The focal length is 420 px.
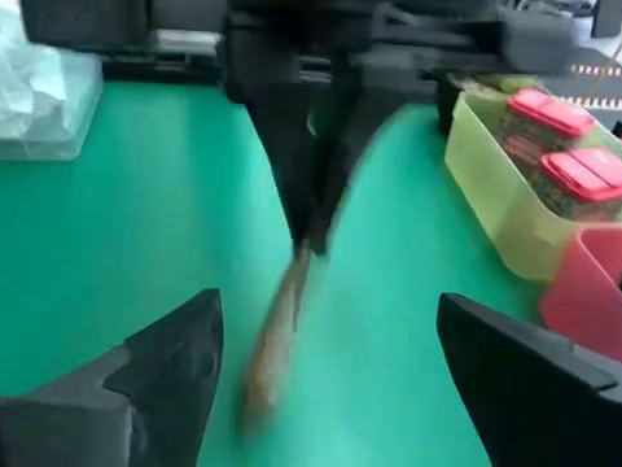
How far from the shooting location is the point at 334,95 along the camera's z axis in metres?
0.16

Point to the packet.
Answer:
(272, 334)

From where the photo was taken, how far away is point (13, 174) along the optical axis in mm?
336

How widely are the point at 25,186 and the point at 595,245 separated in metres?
0.43

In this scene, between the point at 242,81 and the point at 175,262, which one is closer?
the point at 242,81

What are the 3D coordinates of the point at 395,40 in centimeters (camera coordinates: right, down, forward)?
(2.9, -6.7, 14.8)

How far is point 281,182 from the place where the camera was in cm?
16.2

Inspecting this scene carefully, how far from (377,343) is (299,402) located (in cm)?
6.6

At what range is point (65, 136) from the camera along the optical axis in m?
0.35

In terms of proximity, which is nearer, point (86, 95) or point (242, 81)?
point (242, 81)

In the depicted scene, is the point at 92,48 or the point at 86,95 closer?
the point at 92,48

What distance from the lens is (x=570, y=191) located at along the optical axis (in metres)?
0.29

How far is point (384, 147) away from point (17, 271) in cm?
34.6

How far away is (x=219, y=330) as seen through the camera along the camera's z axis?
100mm

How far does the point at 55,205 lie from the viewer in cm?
31.8

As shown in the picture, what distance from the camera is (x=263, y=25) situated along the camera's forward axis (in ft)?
0.43

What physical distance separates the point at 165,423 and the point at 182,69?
488 millimetres

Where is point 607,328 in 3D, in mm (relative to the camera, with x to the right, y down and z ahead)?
(173, 56, 250)
